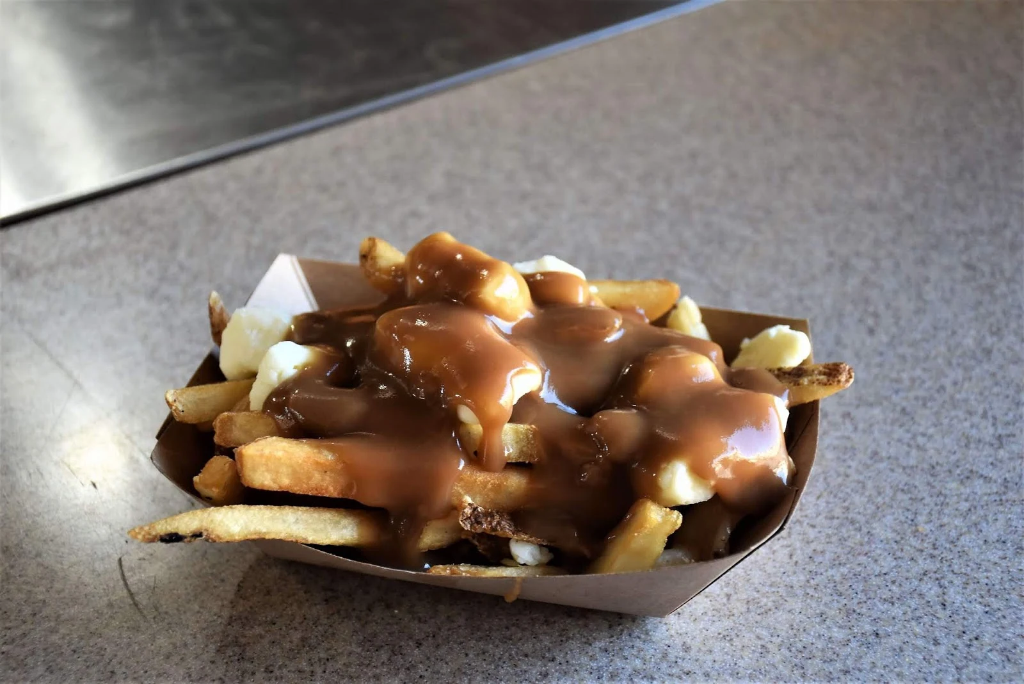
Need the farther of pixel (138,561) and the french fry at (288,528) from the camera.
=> pixel (138,561)
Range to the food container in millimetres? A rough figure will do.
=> 311mm
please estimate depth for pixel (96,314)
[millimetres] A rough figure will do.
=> 434mm
